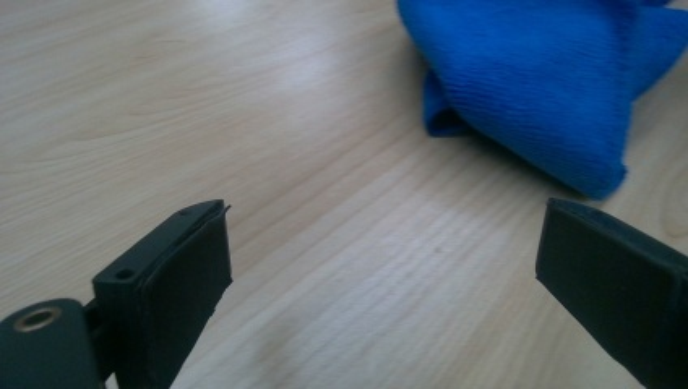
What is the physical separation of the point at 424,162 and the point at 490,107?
0.143ft

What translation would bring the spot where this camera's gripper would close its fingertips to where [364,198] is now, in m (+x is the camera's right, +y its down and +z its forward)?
(0.000, -0.006, 0.050)

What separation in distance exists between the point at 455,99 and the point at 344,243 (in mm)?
76

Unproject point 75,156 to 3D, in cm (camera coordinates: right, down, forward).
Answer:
(-13.8, -2.0, 17.9)

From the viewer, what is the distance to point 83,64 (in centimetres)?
22.4

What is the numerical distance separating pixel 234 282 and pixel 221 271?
0.058 metres

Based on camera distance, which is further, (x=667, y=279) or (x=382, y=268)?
(x=382, y=268)

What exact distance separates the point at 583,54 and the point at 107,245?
8.48 inches

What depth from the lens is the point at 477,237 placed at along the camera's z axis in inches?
5.99

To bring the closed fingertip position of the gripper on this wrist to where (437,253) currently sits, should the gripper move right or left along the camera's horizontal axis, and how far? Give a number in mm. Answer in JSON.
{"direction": "right", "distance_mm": 29}

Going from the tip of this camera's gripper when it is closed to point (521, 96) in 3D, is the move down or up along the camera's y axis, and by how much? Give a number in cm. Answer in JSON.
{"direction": "up", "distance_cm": 4.7}

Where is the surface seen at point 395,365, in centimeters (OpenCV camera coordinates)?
(1.8, 6.0, 12.3)

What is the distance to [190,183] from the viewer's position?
0.169 m

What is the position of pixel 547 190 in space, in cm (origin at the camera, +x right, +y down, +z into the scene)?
(9.6, -0.2, 16.6)

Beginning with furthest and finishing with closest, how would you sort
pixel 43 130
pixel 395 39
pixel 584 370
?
pixel 395 39
pixel 43 130
pixel 584 370

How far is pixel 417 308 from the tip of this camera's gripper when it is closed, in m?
0.046

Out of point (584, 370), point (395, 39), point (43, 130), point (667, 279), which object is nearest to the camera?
point (667, 279)

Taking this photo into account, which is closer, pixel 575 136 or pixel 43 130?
pixel 575 136

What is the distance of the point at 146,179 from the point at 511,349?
0.175m

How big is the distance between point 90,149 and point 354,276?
0.153 metres

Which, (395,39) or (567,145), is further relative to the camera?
(395,39)

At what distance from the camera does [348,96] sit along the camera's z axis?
20.6 centimetres

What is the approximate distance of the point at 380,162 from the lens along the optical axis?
6.94 inches

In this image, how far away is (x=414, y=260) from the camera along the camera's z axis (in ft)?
0.479

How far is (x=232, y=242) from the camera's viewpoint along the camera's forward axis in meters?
0.151

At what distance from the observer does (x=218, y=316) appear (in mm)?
133

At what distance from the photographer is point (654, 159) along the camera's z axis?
0.177 meters
